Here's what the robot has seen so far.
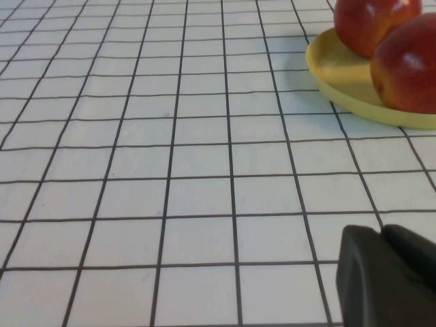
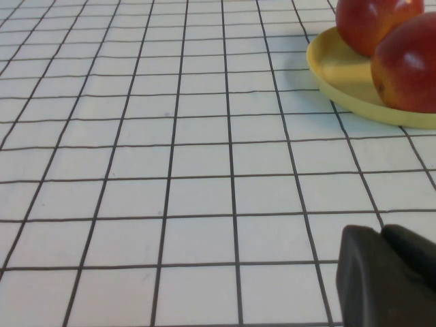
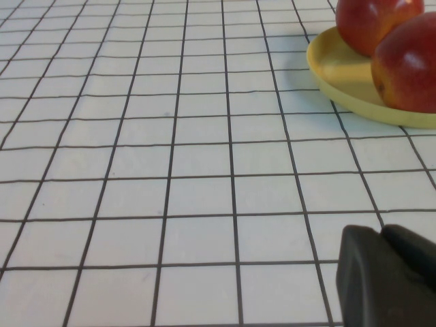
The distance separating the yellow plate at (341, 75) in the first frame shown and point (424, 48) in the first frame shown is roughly 110 millimetres.
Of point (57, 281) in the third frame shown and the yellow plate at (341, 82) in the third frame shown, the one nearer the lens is point (57, 281) in the third frame shown.
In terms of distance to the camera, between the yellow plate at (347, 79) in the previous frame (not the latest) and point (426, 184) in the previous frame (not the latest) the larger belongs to the yellow plate at (347, 79) in the previous frame (not the latest).
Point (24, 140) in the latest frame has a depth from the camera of 368 millimetres.
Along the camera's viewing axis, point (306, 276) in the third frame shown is 248 millimetres out.
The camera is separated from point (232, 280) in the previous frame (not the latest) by 249 millimetres.
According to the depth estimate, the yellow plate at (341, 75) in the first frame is 418 millimetres from the camera.
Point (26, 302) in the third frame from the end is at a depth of 247 millimetres.
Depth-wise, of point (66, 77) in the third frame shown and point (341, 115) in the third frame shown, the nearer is point (341, 115) in the third frame shown.
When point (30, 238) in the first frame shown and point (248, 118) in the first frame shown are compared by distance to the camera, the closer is point (30, 238) in the first frame shown.
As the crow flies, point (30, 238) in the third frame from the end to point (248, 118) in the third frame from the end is 204 millimetres.
